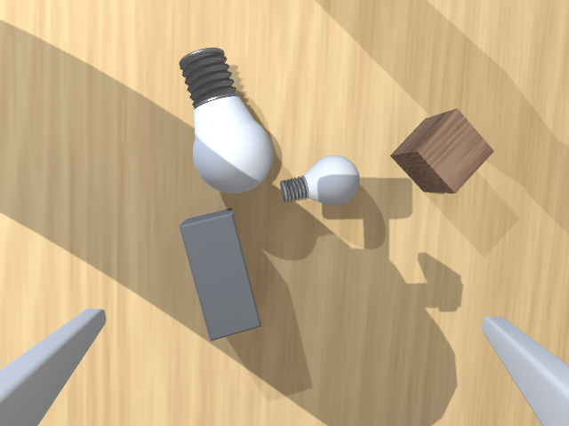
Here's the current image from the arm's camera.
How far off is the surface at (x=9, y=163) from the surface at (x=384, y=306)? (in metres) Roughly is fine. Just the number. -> 0.24
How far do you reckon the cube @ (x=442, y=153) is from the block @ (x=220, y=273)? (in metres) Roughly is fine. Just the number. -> 0.14
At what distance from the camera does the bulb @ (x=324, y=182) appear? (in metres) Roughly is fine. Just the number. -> 0.21
